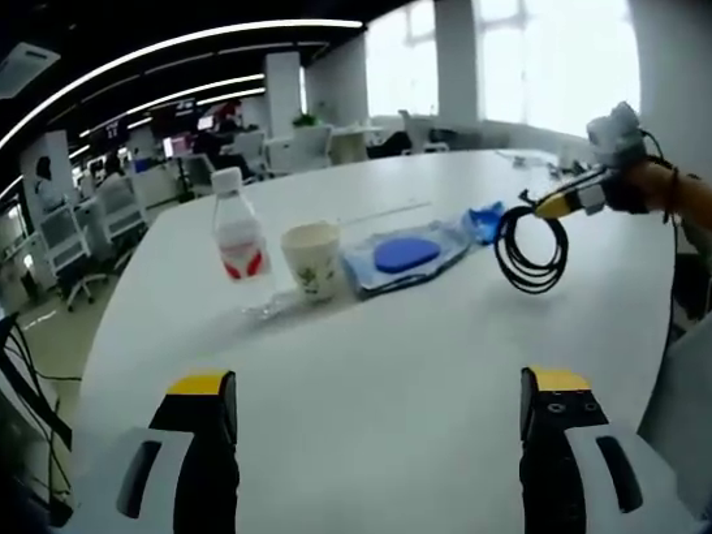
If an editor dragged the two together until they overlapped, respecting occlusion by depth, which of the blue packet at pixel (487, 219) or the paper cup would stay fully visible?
The paper cup
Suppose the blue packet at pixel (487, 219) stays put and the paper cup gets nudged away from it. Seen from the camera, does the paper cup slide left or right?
Left
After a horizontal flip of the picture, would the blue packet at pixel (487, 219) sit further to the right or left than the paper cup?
Left
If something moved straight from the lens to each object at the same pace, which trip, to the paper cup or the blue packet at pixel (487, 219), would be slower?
The blue packet
